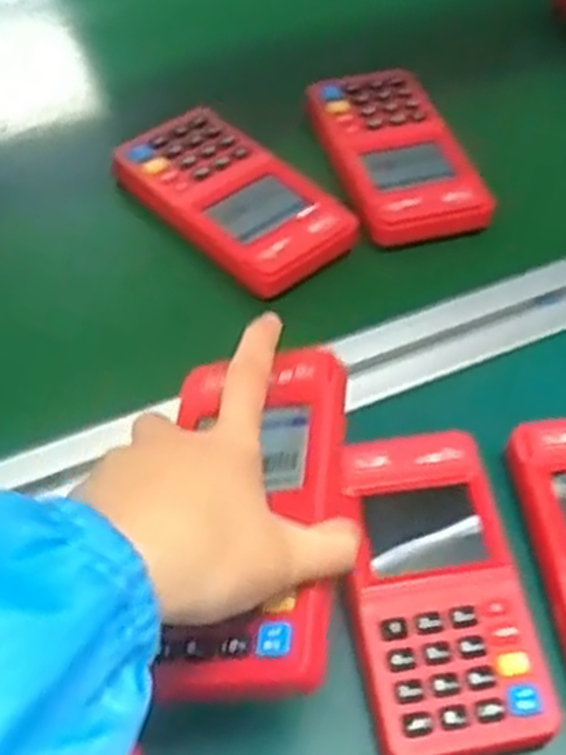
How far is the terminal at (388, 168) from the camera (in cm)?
58.5
